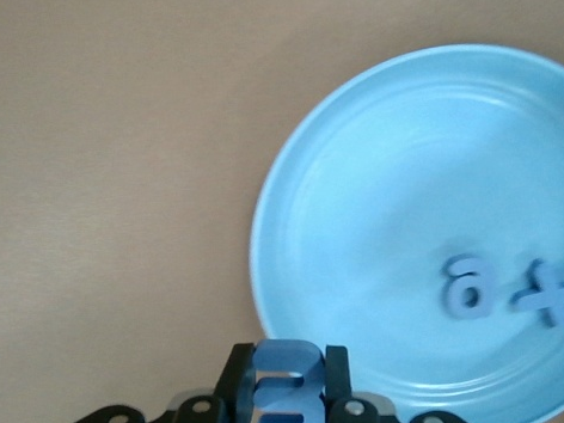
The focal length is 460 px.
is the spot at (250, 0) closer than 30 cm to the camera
yep
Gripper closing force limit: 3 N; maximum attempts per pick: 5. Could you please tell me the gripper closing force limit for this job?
3 N
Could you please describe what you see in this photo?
A light blue plate sits on a plain brownish surface, with two blue character-shaped pieces resting on it. At the bottom edge, a black gripper is holding another blue piece between its jaws.
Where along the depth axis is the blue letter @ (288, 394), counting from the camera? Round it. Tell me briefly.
The blue letter @ (288, 394) appears at a camera distance of 15 cm.
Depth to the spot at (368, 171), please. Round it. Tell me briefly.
The z-distance from the camera to the spot at (368, 171) is 23 cm.
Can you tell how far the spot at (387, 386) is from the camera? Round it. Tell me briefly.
From the viewpoint of this photo, the spot at (387, 386) is 24 cm away.
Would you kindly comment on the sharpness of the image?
Slightly soft and blurry.
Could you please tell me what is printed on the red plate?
The plate is actually light blue, and no print is visible on it.
